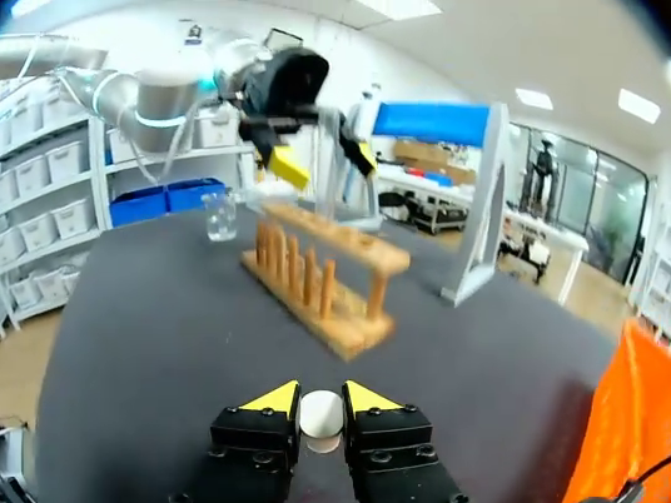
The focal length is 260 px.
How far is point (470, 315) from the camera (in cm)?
29.5
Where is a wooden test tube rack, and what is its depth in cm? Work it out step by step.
Pixel: (352, 322)
Opposite edges: (304, 322), (347, 226)
Size in the image = √((347 - 304)² + (322 - 226)²) = 105 px
True size ≈ 10.8 cm
Distance = focal length × true size / size in the image = 260 × 10.8 / 105 = 26.7 cm
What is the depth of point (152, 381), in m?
0.18
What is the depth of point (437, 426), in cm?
16.8
